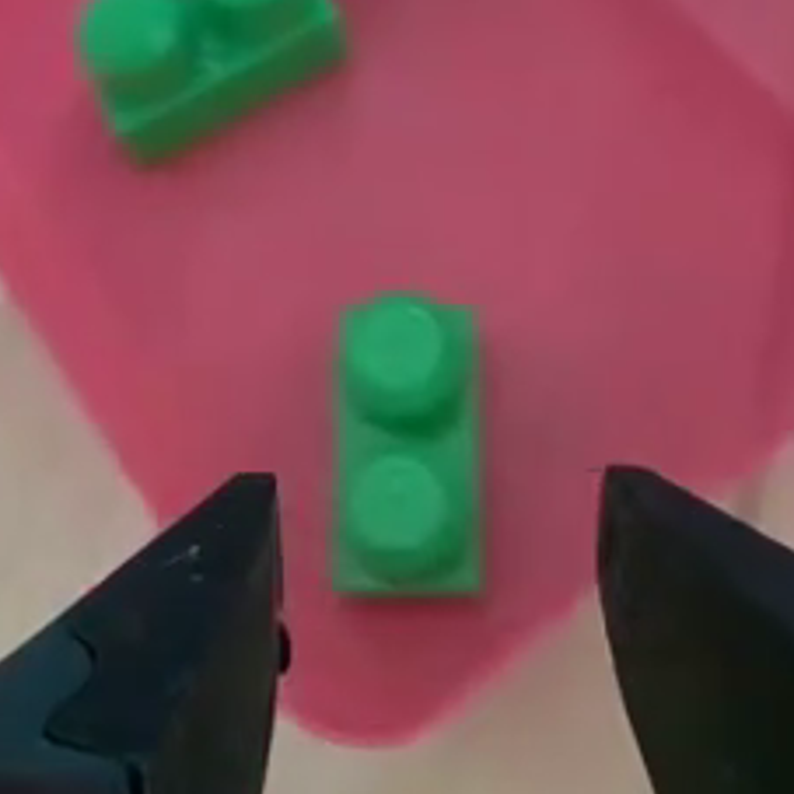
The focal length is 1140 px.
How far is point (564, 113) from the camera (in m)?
0.286
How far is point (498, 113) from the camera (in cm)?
28.9
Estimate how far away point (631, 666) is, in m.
0.095
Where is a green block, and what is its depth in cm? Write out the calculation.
Pixel: (403, 449)
Opposite edges: (407, 295), (407, 596)
Size in the image = 596 - 295 = 301 px
True size ≈ 6.1 cm
Depth = focal length · true size / size in the image = 1140 · 6.1 / 301 = 23.1 cm
